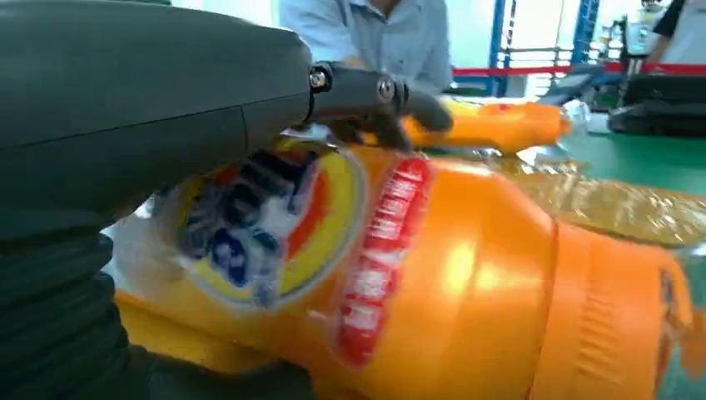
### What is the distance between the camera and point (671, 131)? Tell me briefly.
Measured from the camera, point (671, 131) is 60.5cm away.

